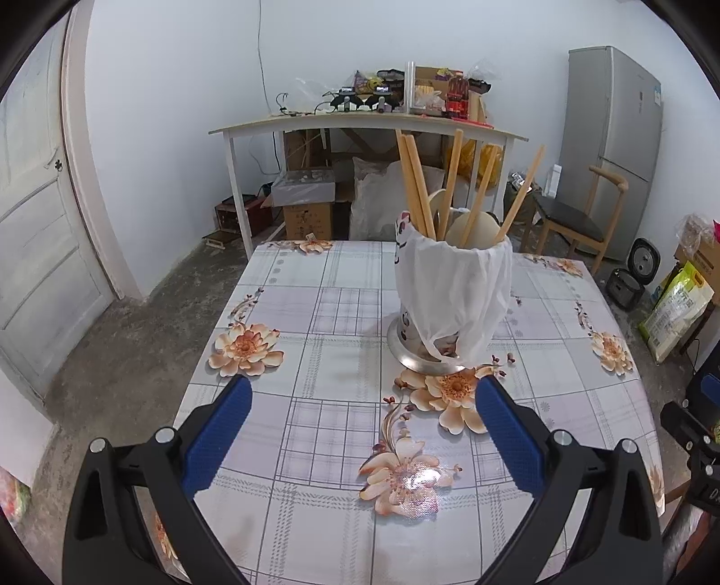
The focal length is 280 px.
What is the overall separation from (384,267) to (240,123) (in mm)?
874

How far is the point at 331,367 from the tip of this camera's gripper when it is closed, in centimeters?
20.0

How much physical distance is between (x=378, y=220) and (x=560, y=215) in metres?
0.923

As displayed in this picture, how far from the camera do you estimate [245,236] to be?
1.220 m

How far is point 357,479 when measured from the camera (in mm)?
221

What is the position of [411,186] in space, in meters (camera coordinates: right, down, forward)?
(0.043, -0.098, 0.216)

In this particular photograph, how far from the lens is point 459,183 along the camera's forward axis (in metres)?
1.587

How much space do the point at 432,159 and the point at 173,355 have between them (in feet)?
5.748

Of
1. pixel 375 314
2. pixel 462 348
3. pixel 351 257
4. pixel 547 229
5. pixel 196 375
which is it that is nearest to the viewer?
pixel 462 348

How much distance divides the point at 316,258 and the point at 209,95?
169.2cm

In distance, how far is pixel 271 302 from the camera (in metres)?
0.414

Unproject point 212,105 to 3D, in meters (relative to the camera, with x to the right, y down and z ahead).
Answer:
(-0.963, -1.285, 1.268)

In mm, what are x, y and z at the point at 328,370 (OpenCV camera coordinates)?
(-37, 79, 320)

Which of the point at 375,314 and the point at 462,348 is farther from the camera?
the point at 375,314

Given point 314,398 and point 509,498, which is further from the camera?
point 314,398

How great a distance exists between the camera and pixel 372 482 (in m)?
0.218

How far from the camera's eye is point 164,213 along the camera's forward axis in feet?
3.874

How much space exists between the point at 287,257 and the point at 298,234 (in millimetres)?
856

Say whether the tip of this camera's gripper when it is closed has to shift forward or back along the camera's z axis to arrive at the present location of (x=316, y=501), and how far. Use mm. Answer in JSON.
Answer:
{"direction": "forward", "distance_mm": 71}

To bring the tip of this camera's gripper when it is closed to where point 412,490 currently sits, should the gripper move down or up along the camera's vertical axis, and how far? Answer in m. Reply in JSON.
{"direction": "down", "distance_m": 0.138}

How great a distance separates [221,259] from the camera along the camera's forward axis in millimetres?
1398

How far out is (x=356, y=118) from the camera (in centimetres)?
78.1

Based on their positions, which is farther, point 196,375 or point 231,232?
point 231,232

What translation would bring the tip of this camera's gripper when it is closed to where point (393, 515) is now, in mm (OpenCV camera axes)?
(30, 153, 61)

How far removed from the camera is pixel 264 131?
2.806 feet

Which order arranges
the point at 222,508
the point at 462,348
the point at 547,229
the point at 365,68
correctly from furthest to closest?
the point at 365,68 → the point at 547,229 → the point at 462,348 → the point at 222,508

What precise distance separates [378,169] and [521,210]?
3.511 ft
